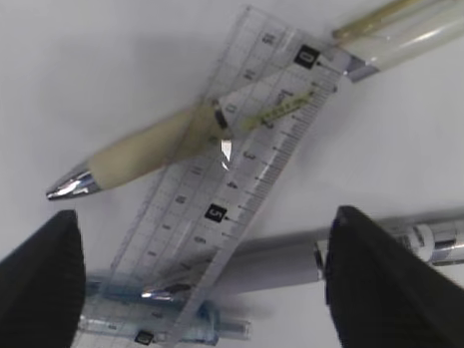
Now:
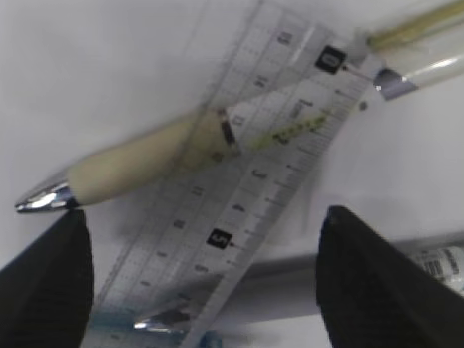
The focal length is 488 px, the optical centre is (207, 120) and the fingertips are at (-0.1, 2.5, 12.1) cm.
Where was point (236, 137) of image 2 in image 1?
[229, 123]
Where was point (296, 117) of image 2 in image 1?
[279, 104]
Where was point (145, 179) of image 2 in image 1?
[152, 164]
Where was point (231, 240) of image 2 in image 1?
[225, 214]
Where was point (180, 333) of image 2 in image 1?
[181, 301]
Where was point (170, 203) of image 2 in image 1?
[173, 181]
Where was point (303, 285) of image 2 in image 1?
[295, 257]
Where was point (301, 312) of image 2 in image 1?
[293, 282]
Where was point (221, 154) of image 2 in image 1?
[216, 137]
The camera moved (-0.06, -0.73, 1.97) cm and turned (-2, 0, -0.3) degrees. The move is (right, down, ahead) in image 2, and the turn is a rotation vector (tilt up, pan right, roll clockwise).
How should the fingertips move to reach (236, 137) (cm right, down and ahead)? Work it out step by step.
Same point in image 1: (229, 123)
Lens distortion: small
Corrected for the turn = (229, 123) rotated by (2, 0, 0.3) degrees = (229, 106)
Shift in y = 106 - 137 = -31 px
Pixels from centre = 106 - 120 = -14 px
Depth = (focal length * move down - pixels from centre * move ahead) / shift = (488 * (-0.73) - (-14) * 1.97) / (-31) = (-356.24 - (-27.58)) / (-31) = -328.66 / (-31) = 10.6 cm
Right of the camera = (x - centre x) * depth / focal length = (236 - 207) * 10.6 / 488 = 0.6 cm
Down from the camera = (y - centre y) * depth / focal length = (137 - 120) * 10.6 / 488 = 0.4 cm
From the fingertips = (right, down, depth) - fingertips = (0.6, 0.4, 10.6) - (-0.1, 2.5, 12.1) = (0.7, -2.1, -1.5) cm
Between the fingers? no
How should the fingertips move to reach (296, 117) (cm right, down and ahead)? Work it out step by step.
Same point in image 1: (279, 104)
Lens distortion: small
Corrected for the turn = (279, 104) rotated by (2, 0, 0.3) degrees = (279, 87)
Shift in y = 87 - 117 = -30 px
Pixels from centre = 87 - 120 = -33 px
Depth = (focal length * move down - pixels from centre * move ahead) / shift = (488 * (-0.73) - (-33) * 1.97) / (-30) = (-356.24 - (-65.01)) / (-30) = -291.23 / (-30) = 9.7 cm
Right of the camera = (x - centre x) * depth / focal length = (296 - 207) * 9.7 / 488 = 1.8 cm
Down from the camera = (y - centre y) * depth / focal length = (117 - 120) * 9.7 / 488 = -0.1 cm
From the fingertips = (right, down, depth) - fingertips = (1.8, -0.1, 9.7) - (-0.1, 2.5, 12.1) = (1.9, -2.6, -2.4) cm
Between the fingers? no
